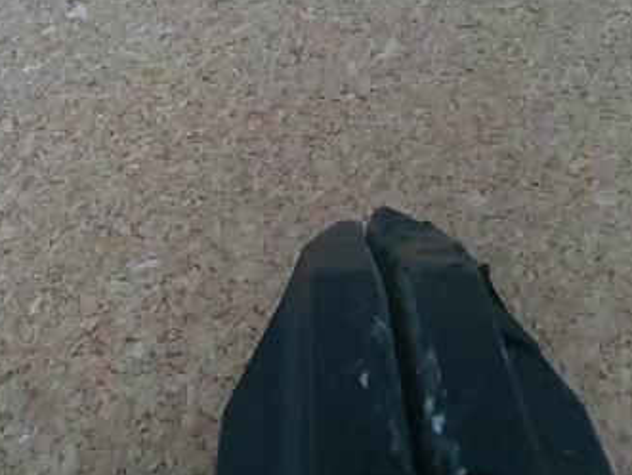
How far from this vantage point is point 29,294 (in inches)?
4.22

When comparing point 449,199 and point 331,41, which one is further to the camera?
point 331,41

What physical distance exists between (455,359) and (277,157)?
61 mm

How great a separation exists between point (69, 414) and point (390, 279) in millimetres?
46

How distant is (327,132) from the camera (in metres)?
0.12

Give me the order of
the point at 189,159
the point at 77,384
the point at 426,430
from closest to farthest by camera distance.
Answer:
the point at 426,430 < the point at 77,384 < the point at 189,159

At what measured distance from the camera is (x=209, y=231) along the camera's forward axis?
0.368 feet

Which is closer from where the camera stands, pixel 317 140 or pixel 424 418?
pixel 424 418

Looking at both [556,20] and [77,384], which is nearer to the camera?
[77,384]

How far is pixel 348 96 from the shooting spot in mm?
127

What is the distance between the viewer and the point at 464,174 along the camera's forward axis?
116mm

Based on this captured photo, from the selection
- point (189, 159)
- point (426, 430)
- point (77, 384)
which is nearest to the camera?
point (426, 430)

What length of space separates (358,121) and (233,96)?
0.02m

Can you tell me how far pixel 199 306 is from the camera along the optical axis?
0.10 metres

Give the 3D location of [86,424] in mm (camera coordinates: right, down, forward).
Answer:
(-29, 24, 96)

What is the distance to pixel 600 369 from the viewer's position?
0.319ft

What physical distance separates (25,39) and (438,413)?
0.11 meters

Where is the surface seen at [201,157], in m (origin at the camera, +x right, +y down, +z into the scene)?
(-0.018, -0.013, 0.120)

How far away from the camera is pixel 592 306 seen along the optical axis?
10.2 centimetres

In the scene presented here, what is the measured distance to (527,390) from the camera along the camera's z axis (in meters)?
0.07

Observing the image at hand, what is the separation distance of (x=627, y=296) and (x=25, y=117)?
0.10 m

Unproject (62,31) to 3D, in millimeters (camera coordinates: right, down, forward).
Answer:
(-48, -39, 140)
